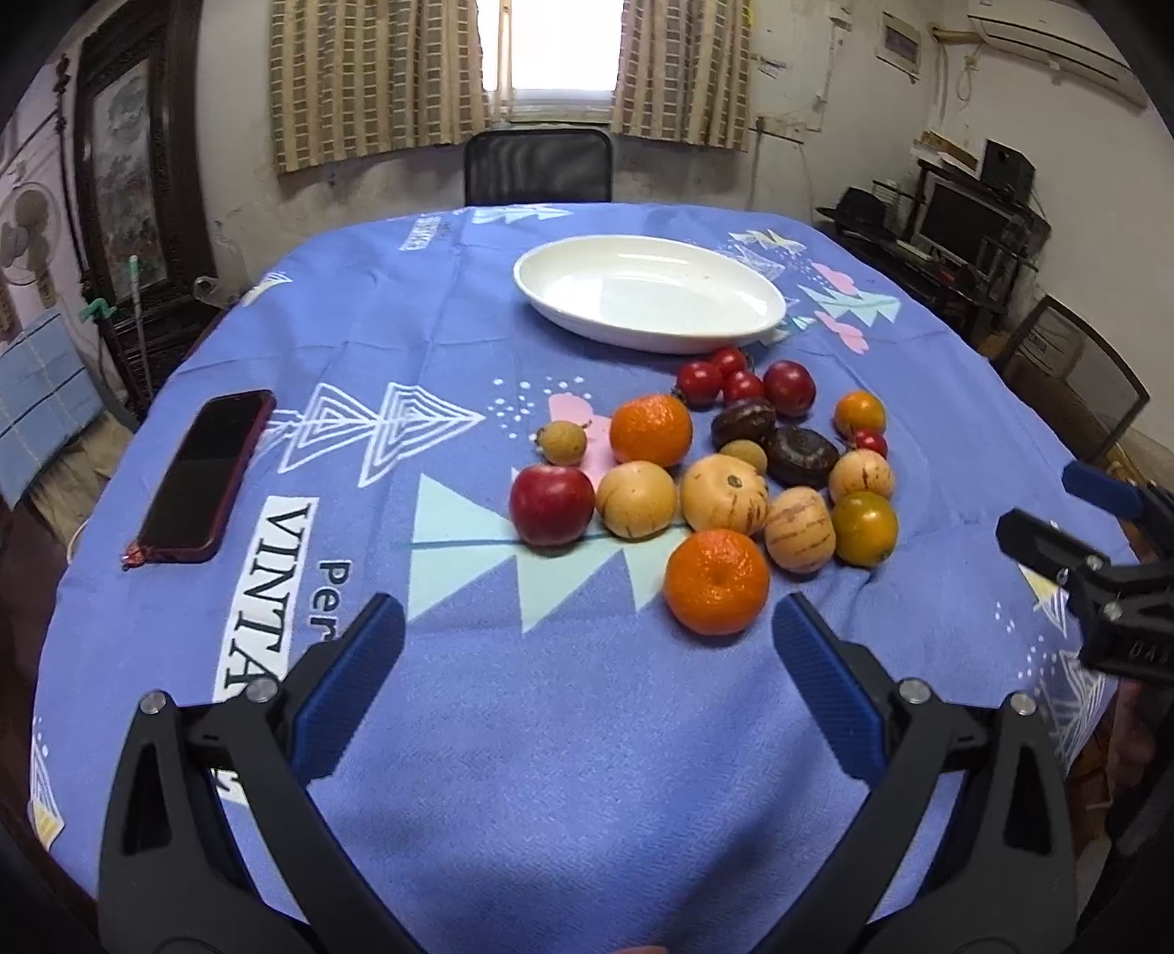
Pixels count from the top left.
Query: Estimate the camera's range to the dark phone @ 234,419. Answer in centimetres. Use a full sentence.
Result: The dark phone @ 234,419 sits 26.0 cm from the camera.
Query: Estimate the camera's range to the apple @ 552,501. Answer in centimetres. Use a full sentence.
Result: The apple @ 552,501 sits 19.5 cm from the camera.
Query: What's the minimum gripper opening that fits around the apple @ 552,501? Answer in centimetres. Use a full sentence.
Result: A gripper closing on the apple @ 552,501 needs an opening of about 3.8 cm.
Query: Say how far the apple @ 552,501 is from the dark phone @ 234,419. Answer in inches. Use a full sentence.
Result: A straight line from the apple @ 552,501 to the dark phone @ 234,419 would be 10.3 in long.
